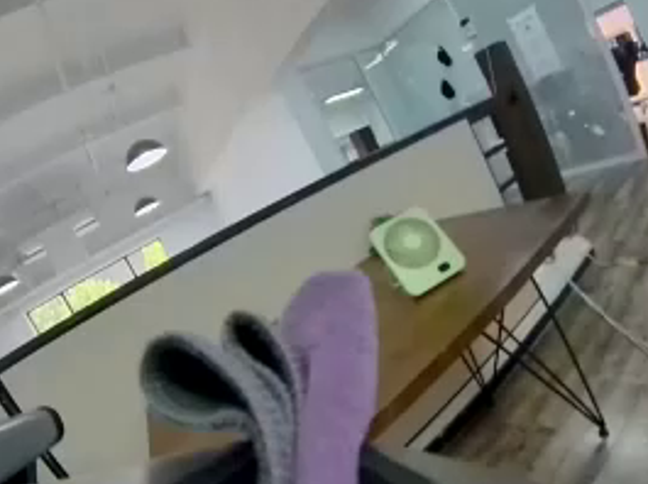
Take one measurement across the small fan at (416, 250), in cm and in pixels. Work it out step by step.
True span: about 12.7 cm
Endpoints: (390, 267), (444, 233)
Span in the image = sqrt((444 - 390)^2 + (267 - 233)^2) = 64 px
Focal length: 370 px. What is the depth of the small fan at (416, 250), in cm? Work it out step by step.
Distance = focal length * true span / span in the image = 370 * 12.7 / 64 = 73.4 cm
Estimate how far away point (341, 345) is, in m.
0.107
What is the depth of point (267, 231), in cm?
100.6
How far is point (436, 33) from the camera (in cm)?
369.6
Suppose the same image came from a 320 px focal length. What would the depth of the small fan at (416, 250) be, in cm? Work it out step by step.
Distance = focal length * true span / span in the image = 320 * 12.7 / 64 = 63.5 cm
